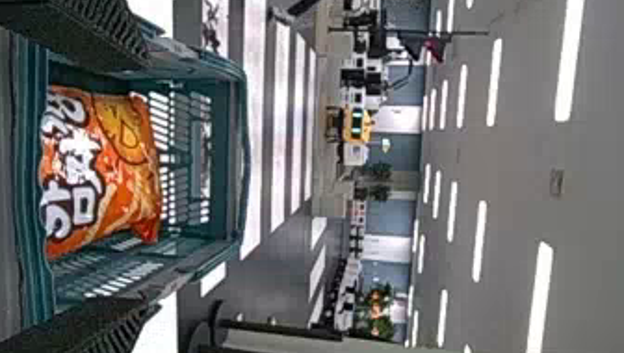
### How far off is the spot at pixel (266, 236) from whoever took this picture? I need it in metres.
4.03

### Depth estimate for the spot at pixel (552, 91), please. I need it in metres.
4.07

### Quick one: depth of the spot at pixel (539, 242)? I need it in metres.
4.08

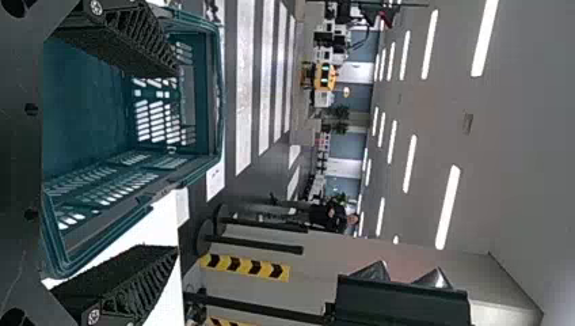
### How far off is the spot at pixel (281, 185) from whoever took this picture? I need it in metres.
6.19

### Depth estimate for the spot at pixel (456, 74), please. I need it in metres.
4.27

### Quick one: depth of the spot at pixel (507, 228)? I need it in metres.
2.67

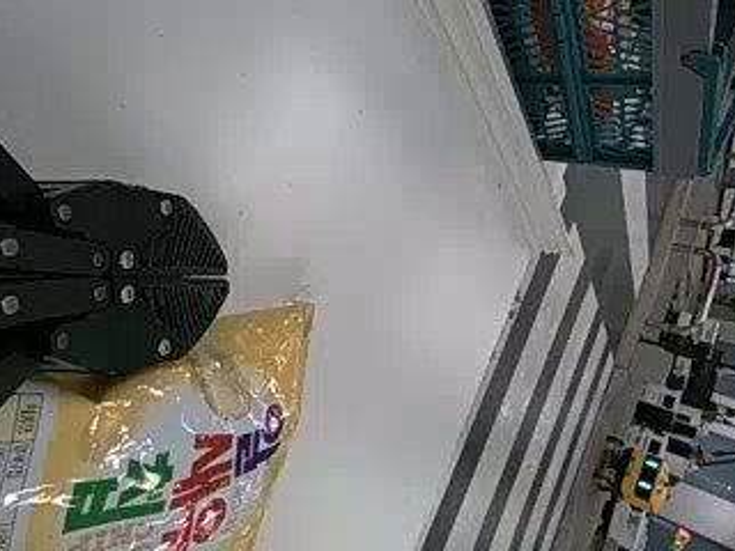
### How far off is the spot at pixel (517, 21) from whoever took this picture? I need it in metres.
0.33

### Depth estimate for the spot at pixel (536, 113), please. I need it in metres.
0.40

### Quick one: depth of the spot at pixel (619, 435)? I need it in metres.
7.14

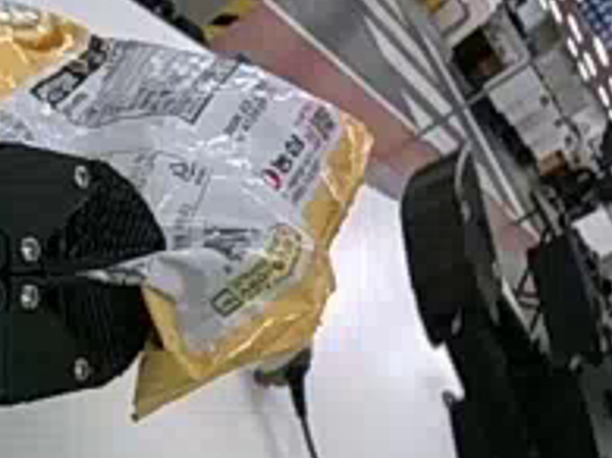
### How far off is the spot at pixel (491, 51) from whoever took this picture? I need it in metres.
8.17

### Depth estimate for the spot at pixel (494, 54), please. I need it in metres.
8.13

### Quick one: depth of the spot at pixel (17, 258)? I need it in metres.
0.17

